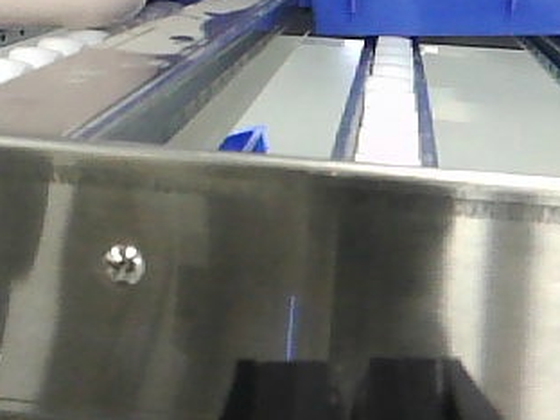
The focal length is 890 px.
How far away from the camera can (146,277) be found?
0.192 m

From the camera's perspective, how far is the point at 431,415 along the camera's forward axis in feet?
0.327

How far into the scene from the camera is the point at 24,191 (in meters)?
0.191

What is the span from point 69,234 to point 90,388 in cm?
3.4

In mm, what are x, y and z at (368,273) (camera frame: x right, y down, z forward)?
(19, 13, 188)

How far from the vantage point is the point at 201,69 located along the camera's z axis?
0.325m

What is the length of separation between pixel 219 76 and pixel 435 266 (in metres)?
0.196

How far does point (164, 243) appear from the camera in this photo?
19.0cm

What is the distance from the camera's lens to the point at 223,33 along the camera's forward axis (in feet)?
1.180

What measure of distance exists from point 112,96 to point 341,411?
0.550 ft

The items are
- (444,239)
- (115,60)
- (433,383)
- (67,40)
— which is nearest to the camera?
(433,383)

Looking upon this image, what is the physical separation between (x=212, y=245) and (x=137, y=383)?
35 millimetres

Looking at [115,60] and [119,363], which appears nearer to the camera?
[119,363]

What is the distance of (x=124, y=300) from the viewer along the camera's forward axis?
193 millimetres

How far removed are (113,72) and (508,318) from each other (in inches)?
5.90

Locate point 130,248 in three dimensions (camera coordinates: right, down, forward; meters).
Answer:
(-0.031, 0.008, 0.191)

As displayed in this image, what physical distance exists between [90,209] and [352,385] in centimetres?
10.0

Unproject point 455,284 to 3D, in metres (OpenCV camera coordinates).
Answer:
(0.037, 0.016, 0.187)

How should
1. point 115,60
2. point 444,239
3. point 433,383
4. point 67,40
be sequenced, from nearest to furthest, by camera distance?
point 433,383, point 444,239, point 115,60, point 67,40

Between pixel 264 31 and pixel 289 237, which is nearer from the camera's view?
pixel 289 237

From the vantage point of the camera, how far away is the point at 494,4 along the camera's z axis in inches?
21.58

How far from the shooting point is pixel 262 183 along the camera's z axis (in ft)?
0.613
